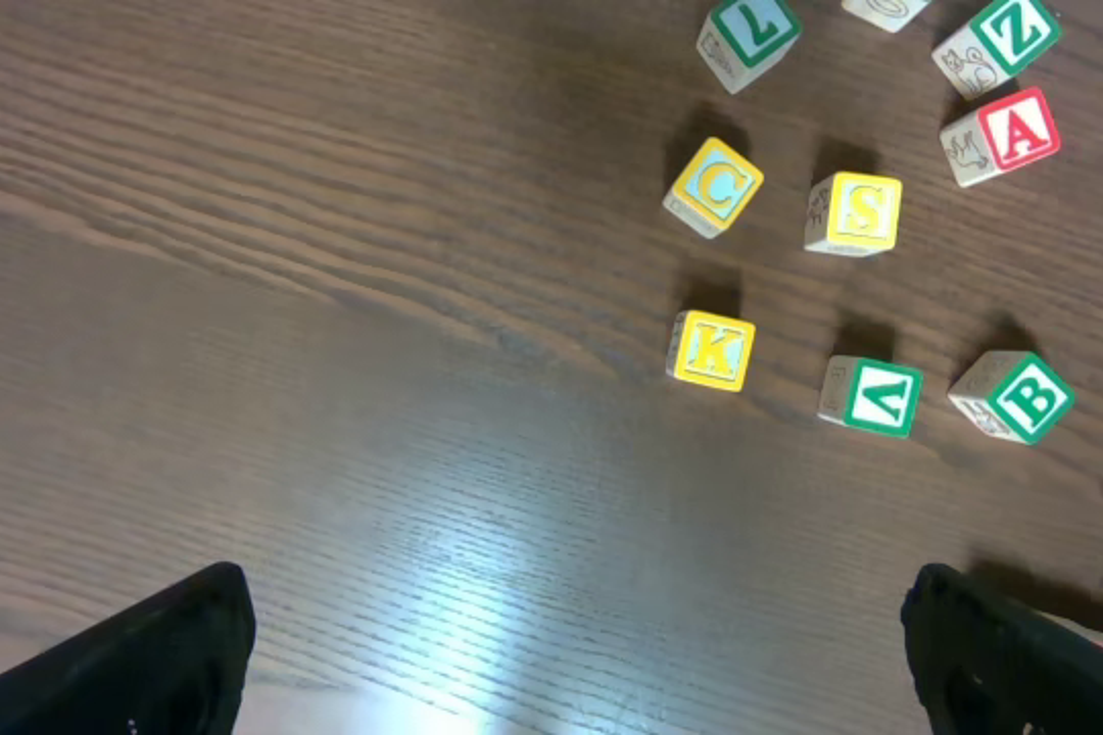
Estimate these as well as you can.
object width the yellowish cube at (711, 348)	3.4cm
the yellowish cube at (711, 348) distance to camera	28.6cm
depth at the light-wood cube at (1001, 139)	28.2cm
